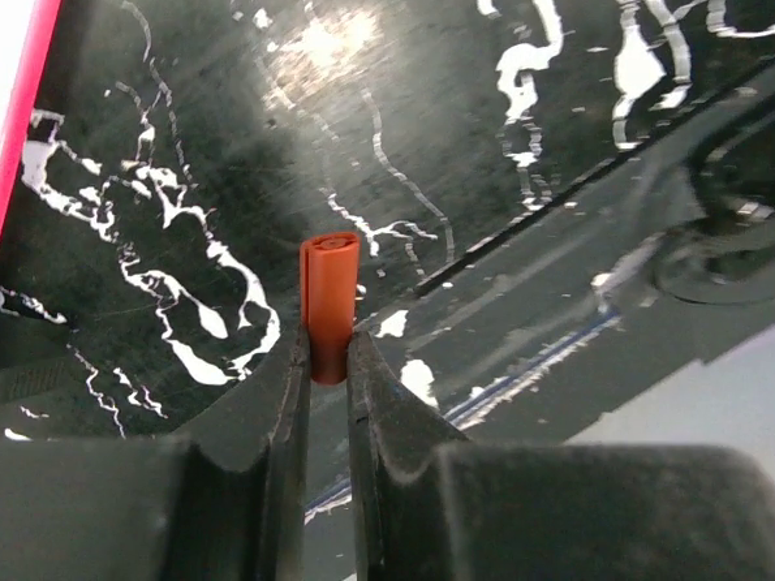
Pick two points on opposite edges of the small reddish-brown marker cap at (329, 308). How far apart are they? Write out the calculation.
True size ~ 1.2 cm
Opposite edges: (301, 308), (353, 308)
Size in the image = 353 - 301 = 52 px
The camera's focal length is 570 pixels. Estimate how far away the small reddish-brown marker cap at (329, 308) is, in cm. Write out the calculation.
Distance = focal length * true size / size in the image = 570 * 1.2 / 52 = 13.2 cm
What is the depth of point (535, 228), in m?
0.21
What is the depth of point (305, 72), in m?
0.16
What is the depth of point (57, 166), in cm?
15.6
